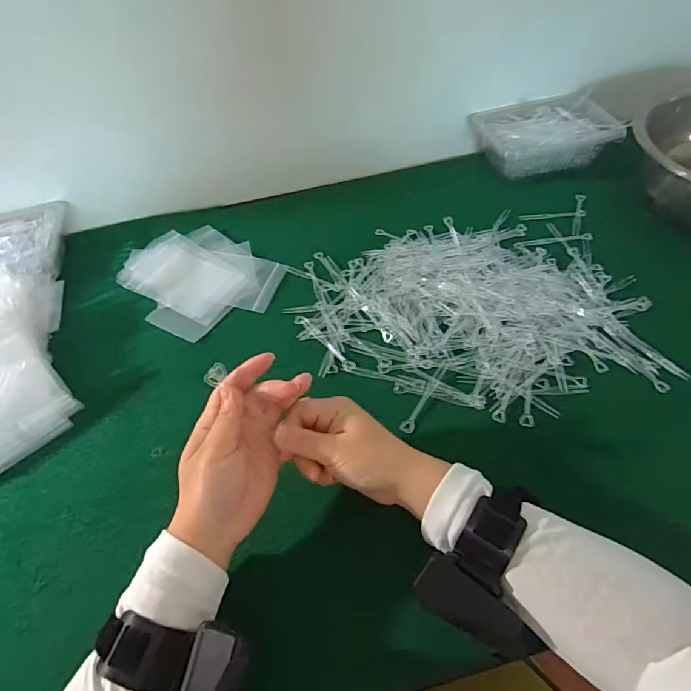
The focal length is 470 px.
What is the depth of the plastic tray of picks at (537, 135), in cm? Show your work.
Opposite edges: (481, 150), (621, 122)
Actual size: about 20.8 cm
Size in the image = sqrt((621 - 481)^2 + (150 - 122)^2) = 143 px
Depth = focal length * actual size / size in the image = 470 * 20.8 / 143 = 68.4 cm
